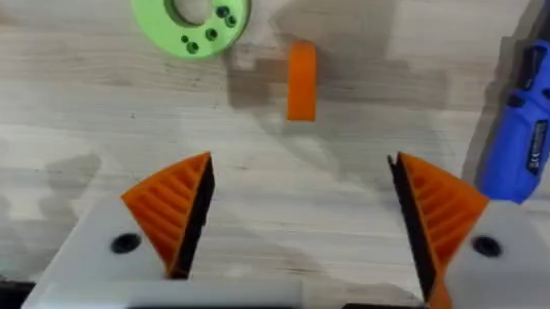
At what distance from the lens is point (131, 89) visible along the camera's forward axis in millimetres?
344

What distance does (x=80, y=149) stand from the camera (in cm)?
37.3

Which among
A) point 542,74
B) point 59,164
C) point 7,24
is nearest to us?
point 542,74

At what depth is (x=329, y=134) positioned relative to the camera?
0.35 m

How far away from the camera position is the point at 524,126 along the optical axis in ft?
0.97

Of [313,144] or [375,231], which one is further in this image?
[375,231]

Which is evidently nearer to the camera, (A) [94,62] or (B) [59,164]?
(A) [94,62]

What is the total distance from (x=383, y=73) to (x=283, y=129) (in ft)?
0.34

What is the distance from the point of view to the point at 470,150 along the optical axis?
35.0 cm

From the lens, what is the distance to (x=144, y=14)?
0.30 metres

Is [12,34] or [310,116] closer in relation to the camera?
[310,116]

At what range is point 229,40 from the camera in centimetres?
30.0

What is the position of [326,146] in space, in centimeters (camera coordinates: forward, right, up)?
(35.6, 4.9, 0.8)

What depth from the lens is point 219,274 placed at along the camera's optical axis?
0.43 meters

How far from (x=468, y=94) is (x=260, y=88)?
0.612 ft

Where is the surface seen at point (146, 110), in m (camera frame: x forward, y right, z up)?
(0.352, -0.117, 0.041)

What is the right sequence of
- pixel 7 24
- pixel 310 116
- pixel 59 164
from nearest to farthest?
pixel 310 116
pixel 7 24
pixel 59 164

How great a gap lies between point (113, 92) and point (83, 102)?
0.03 metres

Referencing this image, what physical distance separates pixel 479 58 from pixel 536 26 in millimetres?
50

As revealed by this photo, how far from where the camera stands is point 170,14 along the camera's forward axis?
297mm

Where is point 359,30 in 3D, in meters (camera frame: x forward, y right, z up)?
(0.310, 0.071, 0.105)

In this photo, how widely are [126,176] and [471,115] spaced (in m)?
0.34

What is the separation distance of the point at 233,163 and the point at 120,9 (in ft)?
0.54
